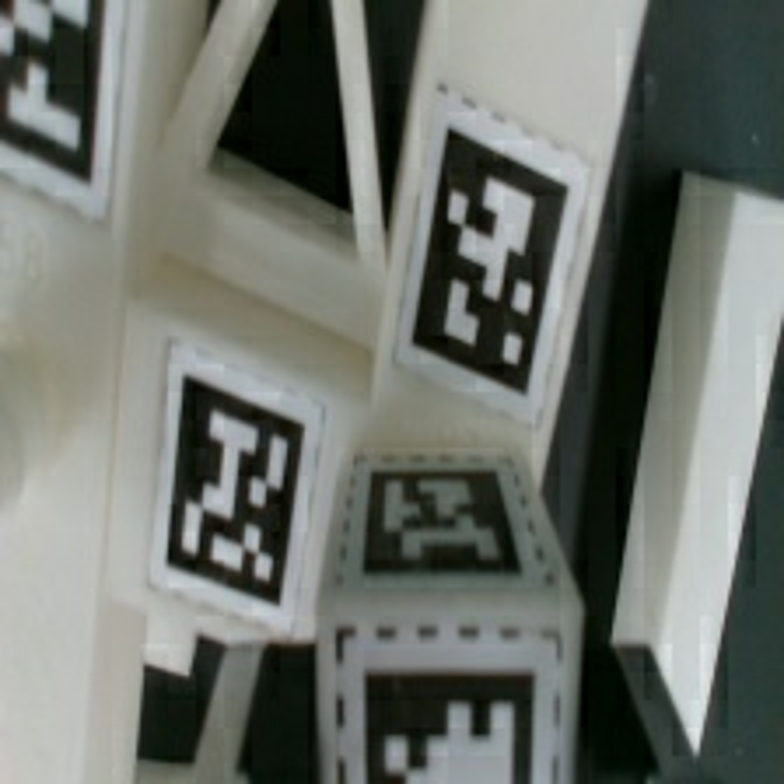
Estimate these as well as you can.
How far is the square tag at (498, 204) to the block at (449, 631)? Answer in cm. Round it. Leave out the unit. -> 4
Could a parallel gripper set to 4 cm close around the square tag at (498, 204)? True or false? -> True.
